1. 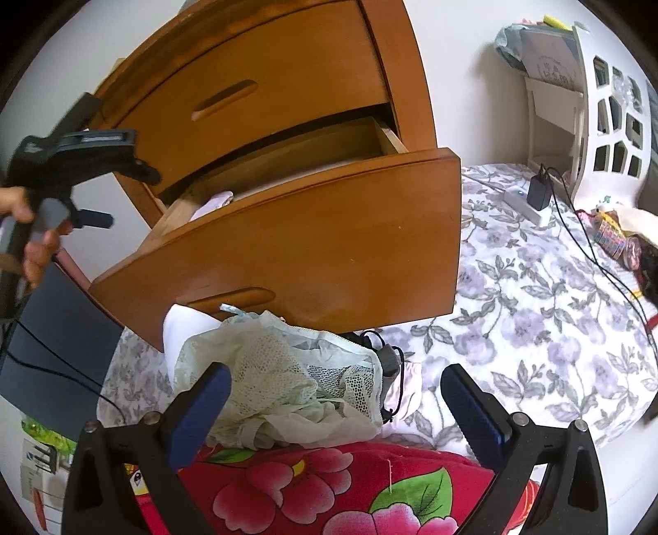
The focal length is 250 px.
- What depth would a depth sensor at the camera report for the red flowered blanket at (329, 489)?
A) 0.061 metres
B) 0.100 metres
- B)
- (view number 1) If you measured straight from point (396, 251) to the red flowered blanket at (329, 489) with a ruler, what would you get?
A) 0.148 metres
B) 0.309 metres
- A)
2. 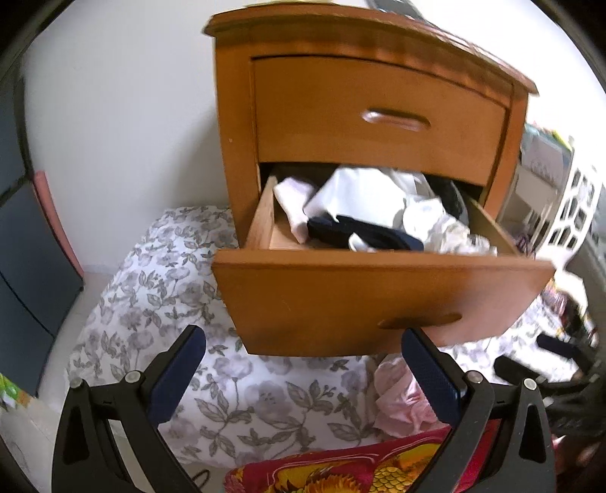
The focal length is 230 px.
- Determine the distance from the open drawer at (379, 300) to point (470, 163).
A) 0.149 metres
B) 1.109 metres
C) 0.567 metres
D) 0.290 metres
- D)
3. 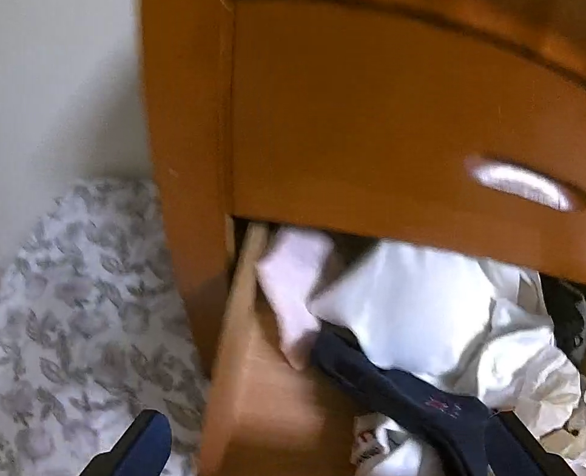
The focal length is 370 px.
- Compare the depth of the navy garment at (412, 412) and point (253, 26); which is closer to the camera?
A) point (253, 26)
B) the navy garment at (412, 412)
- A)
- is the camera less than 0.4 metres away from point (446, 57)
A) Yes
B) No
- A)
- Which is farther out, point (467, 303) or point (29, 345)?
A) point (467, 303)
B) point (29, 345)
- B)
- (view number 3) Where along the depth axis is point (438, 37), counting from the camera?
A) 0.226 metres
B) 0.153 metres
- B)
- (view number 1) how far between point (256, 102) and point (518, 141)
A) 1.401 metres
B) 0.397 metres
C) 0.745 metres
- C)
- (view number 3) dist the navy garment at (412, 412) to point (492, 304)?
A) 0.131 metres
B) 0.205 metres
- A)
